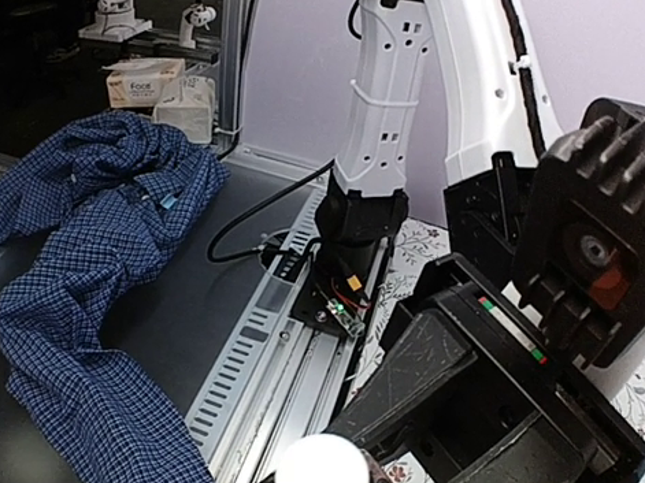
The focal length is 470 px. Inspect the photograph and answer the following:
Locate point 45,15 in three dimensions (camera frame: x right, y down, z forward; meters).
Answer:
(-1.770, -1.474, 2.407)

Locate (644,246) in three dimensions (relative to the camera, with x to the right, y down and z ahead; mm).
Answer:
(54, 0, 66)

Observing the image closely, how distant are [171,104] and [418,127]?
387mm

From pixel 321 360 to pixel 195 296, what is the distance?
0.531ft

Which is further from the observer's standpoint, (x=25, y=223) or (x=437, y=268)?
(x=25, y=223)

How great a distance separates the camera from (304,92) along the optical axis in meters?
0.677

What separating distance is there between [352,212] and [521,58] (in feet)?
0.797

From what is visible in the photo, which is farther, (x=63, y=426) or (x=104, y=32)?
(x=104, y=32)

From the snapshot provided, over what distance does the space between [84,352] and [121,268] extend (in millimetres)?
87

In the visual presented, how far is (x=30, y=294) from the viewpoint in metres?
0.371

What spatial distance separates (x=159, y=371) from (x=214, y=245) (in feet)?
0.623

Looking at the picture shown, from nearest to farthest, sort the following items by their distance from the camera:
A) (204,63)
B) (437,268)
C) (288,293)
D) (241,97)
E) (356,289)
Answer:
(437,268) → (356,289) → (288,293) → (241,97) → (204,63)

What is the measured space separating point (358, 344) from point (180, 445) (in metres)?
0.226

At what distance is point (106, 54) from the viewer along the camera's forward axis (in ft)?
3.500

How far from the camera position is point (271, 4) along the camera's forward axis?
1.984ft

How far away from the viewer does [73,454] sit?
0.344 meters

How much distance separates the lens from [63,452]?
34.5 centimetres

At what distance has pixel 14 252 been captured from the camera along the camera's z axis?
0.520 m

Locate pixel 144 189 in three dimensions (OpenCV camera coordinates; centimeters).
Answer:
(-23.8, -7.1, 59.3)

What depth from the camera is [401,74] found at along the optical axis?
37.8 cm

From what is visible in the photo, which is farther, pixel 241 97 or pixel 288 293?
pixel 241 97

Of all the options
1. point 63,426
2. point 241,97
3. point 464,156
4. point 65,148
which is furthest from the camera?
point 241,97

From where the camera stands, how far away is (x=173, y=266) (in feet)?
1.786
